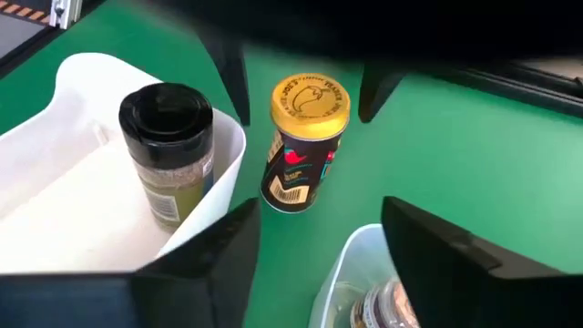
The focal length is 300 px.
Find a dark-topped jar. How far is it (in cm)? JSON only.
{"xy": [168, 137], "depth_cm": 14.0}
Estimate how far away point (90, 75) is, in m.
0.205
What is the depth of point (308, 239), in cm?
23.8
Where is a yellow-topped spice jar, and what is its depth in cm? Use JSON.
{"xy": [305, 145], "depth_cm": 17.9}
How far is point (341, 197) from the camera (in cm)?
26.8
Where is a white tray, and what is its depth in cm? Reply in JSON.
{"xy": [74, 182], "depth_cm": 22.7}
